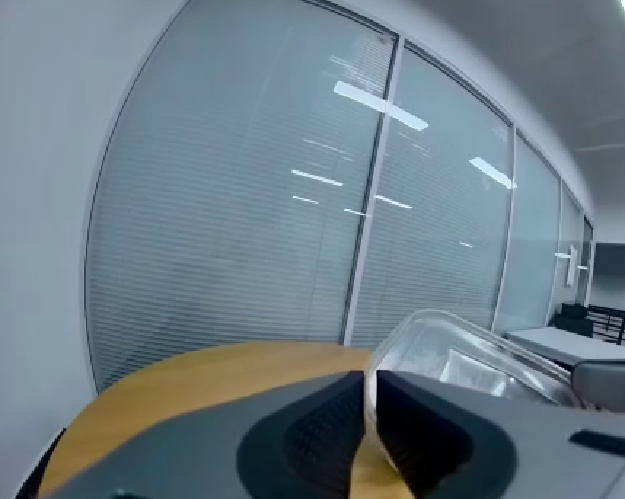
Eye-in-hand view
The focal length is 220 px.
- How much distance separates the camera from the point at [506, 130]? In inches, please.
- Roughly 43.1 inches
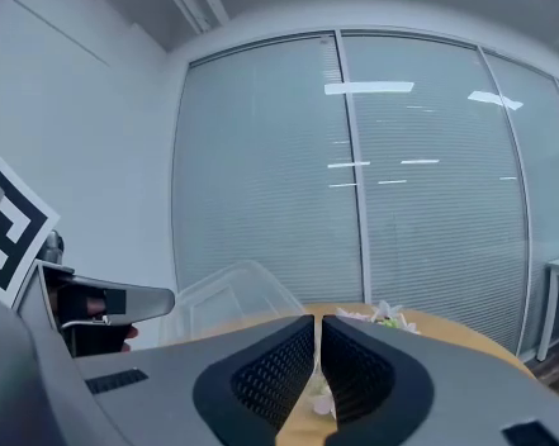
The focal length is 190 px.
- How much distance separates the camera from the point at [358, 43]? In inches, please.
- Roughly 33.0 inches
